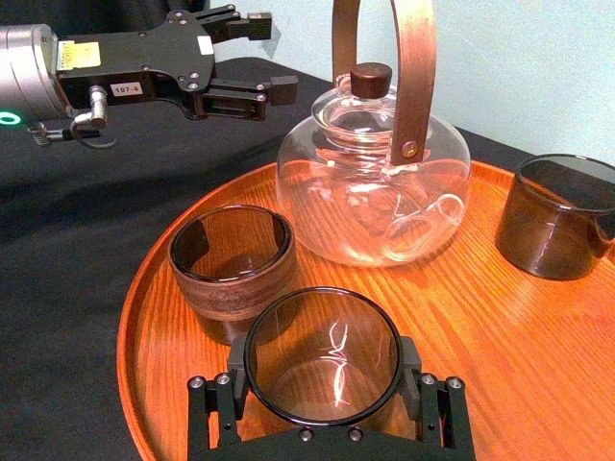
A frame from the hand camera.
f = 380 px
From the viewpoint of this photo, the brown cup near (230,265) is 26.7 centimeters away.
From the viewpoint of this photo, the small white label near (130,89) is 24.8 centimeters away.
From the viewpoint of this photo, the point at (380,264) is 25.7 centimeters away.
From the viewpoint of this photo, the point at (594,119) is 34.0 centimeters away.
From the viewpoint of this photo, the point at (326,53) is 59.3 centimeters away.
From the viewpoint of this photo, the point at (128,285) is 28.1 centimeters away.
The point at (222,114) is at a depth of 25.6 centimeters.
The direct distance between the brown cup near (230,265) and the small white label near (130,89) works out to 13.4 centimeters.
